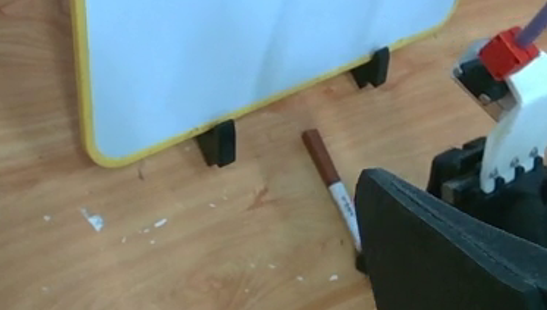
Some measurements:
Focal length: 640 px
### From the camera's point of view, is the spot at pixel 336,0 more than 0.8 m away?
no

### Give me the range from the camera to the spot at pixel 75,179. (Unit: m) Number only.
0.370

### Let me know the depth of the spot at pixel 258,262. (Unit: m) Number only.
0.415

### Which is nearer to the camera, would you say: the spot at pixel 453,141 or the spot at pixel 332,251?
spot at pixel 332,251

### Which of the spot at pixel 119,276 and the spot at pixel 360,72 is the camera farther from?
spot at pixel 360,72

